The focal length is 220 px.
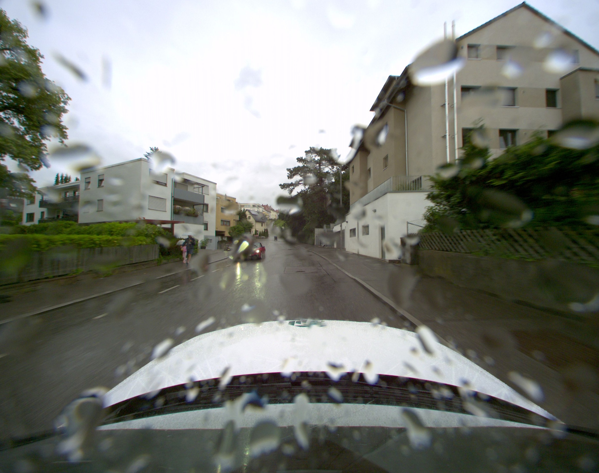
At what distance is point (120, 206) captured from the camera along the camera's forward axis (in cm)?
2336

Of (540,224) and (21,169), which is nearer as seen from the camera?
(540,224)

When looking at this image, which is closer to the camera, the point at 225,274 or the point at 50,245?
the point at 50,245

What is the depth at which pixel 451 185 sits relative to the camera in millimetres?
6260

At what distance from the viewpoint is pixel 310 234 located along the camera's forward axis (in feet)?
139

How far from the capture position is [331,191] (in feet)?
123

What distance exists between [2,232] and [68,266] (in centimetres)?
236

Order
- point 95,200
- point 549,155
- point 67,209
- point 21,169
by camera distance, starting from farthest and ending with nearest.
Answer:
point 67,209 > point 95,200 > point 21,169 > point 549,155

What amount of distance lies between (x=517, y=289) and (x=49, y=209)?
169ft

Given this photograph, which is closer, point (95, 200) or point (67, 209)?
point (95, 200)

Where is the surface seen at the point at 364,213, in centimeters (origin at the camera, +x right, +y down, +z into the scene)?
(438, -153, 1623)

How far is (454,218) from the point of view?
6.04m

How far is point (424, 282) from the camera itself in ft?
21.6

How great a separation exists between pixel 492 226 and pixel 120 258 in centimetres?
1291

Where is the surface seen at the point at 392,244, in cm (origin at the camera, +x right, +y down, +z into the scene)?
(483, 47, 1212)

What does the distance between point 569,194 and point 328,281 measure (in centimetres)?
580

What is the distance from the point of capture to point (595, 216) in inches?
129

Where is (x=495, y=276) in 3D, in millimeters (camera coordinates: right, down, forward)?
(4142, 880, 4832)

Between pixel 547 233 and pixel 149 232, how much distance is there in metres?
14.4

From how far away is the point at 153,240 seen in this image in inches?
459

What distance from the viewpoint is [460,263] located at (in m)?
5.91

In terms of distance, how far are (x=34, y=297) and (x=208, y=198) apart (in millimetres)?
30989

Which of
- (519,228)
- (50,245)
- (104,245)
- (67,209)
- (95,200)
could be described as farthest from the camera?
(67,209)
